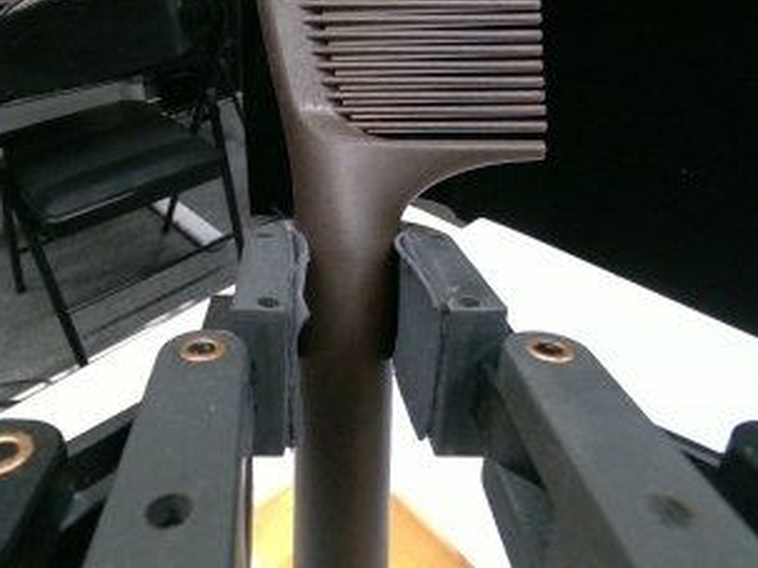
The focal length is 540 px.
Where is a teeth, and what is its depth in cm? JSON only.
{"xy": [424, 36], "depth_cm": 10.1}
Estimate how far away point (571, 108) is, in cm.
101.6
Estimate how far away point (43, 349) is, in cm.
123.5
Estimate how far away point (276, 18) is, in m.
0.103
